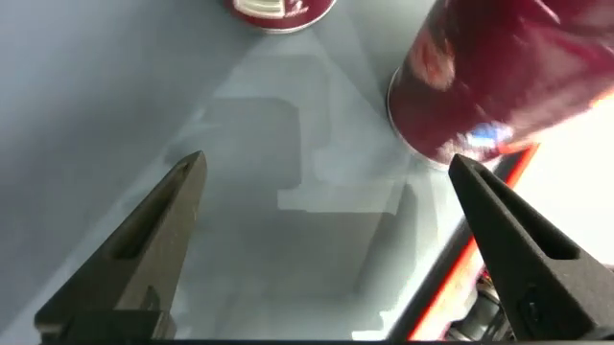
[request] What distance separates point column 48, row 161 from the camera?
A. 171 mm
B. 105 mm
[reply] A
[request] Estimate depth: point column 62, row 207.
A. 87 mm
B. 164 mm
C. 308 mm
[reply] B
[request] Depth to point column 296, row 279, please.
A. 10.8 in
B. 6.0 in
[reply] B
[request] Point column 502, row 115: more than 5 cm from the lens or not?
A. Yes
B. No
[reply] A
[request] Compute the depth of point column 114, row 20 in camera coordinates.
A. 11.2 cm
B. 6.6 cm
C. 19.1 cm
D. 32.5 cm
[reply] C
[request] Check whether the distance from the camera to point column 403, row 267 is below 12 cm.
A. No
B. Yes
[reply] A
